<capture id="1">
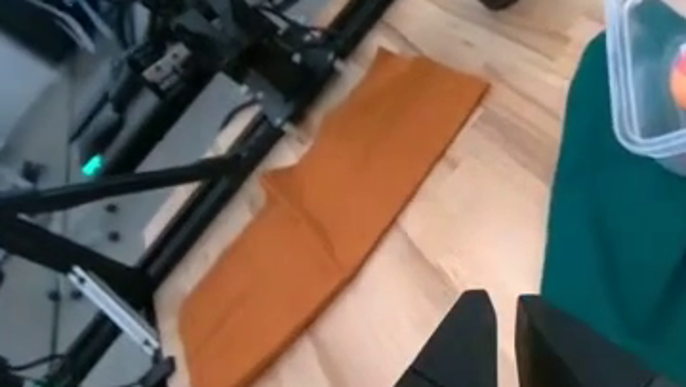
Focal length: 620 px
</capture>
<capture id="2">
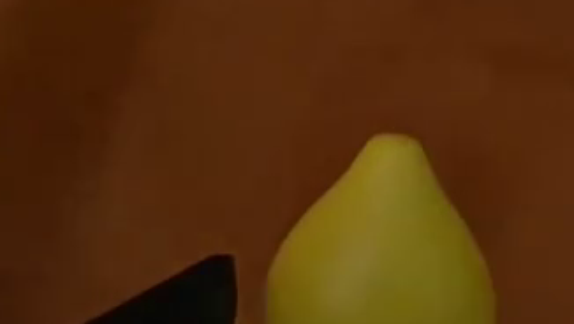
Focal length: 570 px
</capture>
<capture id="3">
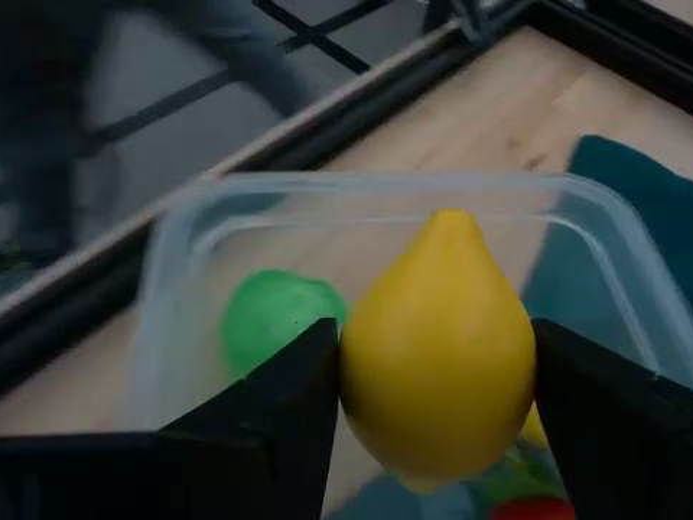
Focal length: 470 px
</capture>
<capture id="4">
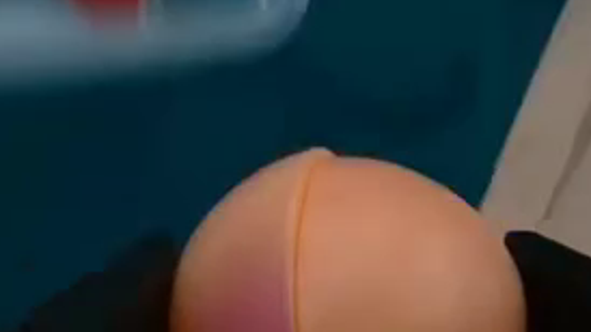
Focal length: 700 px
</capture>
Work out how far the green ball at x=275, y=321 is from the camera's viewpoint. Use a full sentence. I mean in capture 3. The depth at the green ball at x=275, y=321 is 16.4 cm.
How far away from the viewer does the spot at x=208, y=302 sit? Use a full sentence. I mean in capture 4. The spot at x=208, y=302 is at a depth of 8.8 cm.
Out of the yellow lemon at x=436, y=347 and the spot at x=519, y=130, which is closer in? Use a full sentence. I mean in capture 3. From the camera's viewpoint, the closer of the yellow lemon at x=436, y=347 and the spot at x=519, y=130 is the yellow lemon at x=436, y=347.
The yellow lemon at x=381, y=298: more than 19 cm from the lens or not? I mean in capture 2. no
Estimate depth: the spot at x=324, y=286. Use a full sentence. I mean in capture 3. The range from the camera to the spot at x=324, y=286 is 17.7 cm.
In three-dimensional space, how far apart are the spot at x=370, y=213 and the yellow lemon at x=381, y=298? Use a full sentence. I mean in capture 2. The yellow lemon at x=381, y=298 lies at a distance from the spot at x=370, y=213 of about 1.6 cm.
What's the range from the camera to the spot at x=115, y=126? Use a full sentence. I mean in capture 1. From where the picture was taken, the spot at x=115, y=126 is about 124.8 cm away.
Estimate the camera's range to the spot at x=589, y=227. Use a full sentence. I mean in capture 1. The spot at x=589, y=227 lies at roughly 41.1 cm from the camera.
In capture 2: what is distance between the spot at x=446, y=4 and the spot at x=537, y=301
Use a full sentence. As the crow flies, the spot at x=446, y=4 to the spot at x=537, y=301 is 7.6 cm.
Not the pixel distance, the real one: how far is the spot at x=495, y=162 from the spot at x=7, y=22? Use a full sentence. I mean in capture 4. Measured point to point, the spot at x=495, y=162 and the spot at x=7, y=22 are 20.4 cm apart.
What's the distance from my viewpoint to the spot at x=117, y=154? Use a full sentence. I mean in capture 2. In camera coordinates, the spot at x=117, y=154 has a depth of 12.8 cm.
